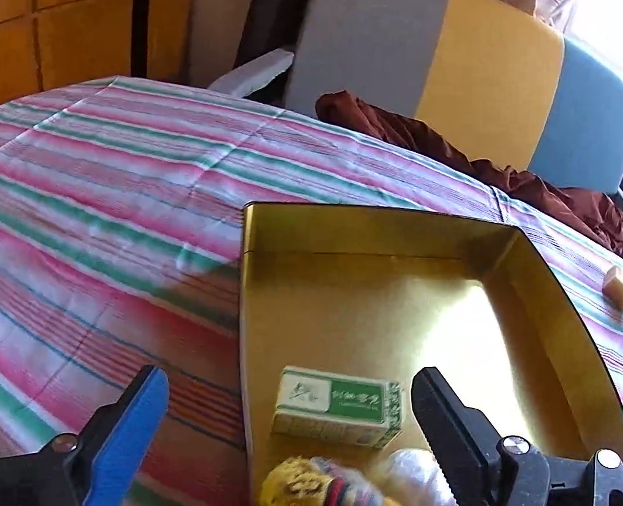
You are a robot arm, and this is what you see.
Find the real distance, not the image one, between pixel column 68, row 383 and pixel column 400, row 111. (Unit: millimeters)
about 997 mm

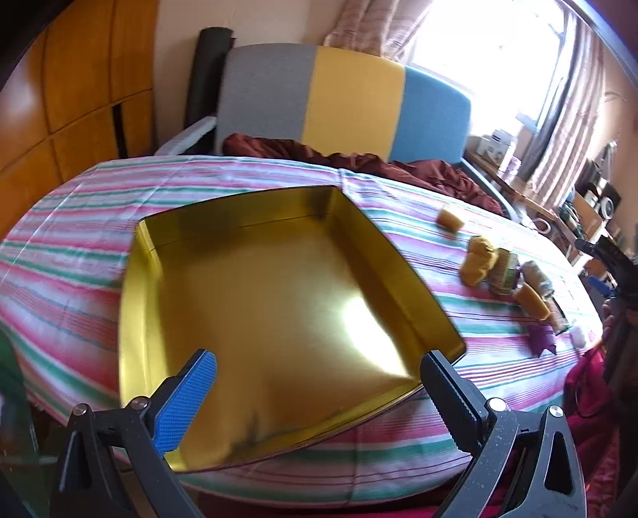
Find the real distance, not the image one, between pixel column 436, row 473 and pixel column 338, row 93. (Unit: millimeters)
about 1114 mm

